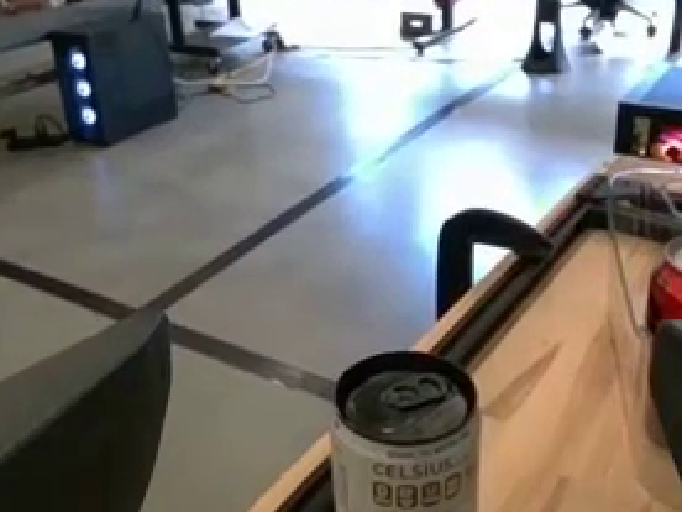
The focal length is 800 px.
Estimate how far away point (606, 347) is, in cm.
58.7
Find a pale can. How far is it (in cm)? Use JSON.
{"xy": [406, 493], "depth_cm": 28.7}
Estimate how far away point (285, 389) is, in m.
1.908
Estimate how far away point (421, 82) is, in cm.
404.4
